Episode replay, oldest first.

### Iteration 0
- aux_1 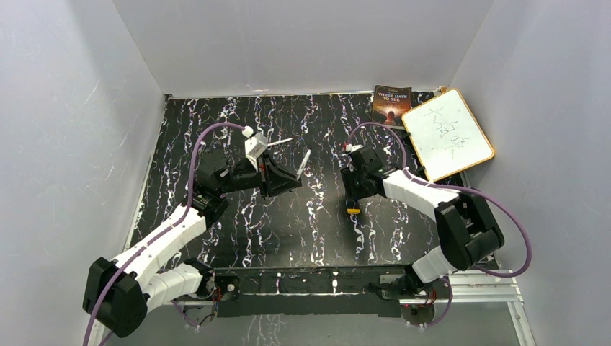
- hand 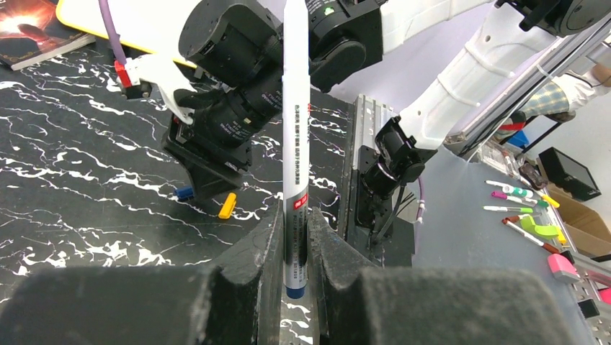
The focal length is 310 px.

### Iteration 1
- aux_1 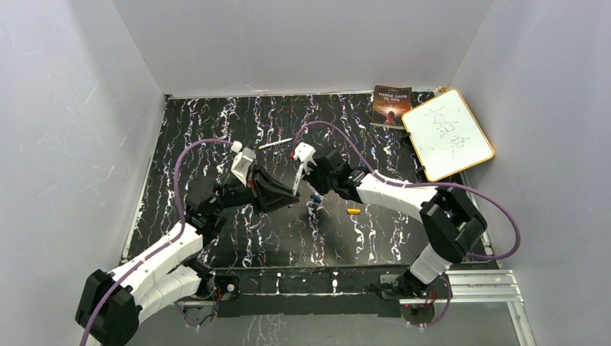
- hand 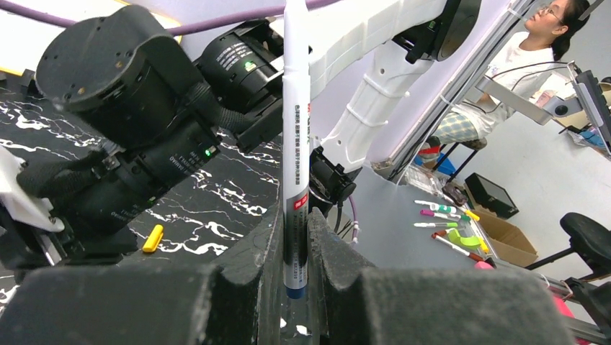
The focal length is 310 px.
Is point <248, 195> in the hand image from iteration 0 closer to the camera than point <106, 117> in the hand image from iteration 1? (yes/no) no
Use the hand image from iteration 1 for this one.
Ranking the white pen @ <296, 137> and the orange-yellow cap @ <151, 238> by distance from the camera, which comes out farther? the orange-yellow cap
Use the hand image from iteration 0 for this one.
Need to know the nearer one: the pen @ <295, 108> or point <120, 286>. point <120, 286>
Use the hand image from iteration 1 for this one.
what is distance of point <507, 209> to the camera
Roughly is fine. 227 cm
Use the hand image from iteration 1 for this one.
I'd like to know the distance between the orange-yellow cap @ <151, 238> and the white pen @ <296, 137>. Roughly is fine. 37 cm
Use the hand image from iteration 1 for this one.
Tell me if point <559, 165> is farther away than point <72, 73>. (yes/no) yes
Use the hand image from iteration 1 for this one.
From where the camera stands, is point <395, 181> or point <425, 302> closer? point <425, 302>
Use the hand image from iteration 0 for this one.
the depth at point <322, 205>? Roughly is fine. 51 cm
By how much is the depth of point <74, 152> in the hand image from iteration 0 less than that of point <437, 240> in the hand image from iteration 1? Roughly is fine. 31 cm
